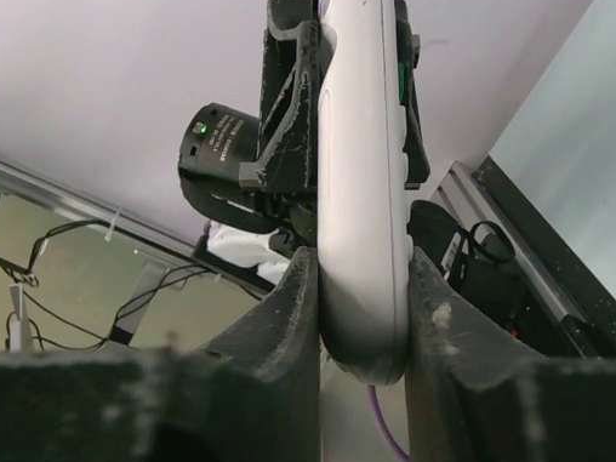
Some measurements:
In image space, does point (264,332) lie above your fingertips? no
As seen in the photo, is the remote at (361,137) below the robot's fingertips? no
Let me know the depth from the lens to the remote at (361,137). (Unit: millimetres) ~127 mm
